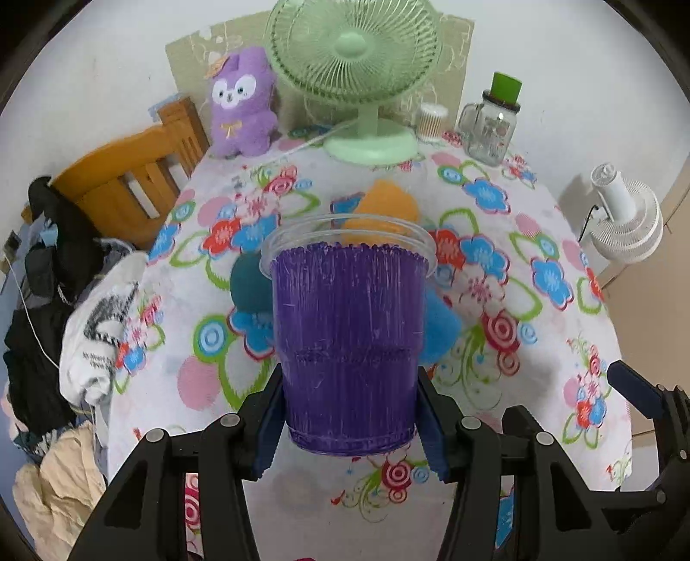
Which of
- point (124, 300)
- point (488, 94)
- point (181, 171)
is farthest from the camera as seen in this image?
point (181, 171)

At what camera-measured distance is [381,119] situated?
1.499ft

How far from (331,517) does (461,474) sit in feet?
0.638

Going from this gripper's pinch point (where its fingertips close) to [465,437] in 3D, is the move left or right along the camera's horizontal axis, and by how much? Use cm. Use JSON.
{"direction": "right", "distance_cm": 3.8}

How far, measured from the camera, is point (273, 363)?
25.4 cm

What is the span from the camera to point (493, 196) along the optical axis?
37.1 cm

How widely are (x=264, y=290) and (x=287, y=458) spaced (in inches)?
6.33

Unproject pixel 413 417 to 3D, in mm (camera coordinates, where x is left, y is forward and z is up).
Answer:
(-27, 97, -47)

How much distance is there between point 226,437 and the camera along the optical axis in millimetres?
68

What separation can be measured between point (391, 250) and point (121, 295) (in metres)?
0.608

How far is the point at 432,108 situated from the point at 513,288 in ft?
1.227

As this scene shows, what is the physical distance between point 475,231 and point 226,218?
0.362 metres

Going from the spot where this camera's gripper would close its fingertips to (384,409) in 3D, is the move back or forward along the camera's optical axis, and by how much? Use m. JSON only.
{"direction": "back", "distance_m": 0.043}

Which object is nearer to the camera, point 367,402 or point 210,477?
point 210,477

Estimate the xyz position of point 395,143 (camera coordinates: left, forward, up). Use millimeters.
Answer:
(-86, 409, 279)

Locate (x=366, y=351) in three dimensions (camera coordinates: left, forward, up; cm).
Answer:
(-0.6, 8.5, -1.7)

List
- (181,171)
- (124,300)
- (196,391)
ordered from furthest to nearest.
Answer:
1. (181,171)
2. (124,300)
3. (196,391)

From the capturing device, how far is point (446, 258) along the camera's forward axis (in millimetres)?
310

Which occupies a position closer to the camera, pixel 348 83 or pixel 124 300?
pixel 348 83

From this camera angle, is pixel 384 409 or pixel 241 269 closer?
pixel 384 409

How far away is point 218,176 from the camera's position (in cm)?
41.3

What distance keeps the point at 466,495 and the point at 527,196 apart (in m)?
0.509

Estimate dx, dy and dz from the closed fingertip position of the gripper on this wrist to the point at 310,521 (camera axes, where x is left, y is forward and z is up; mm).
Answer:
(33, 48, -169)

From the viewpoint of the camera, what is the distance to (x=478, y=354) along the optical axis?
0.825ft

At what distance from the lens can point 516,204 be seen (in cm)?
36.4

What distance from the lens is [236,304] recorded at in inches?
9.91

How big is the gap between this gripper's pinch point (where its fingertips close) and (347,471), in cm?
14.0
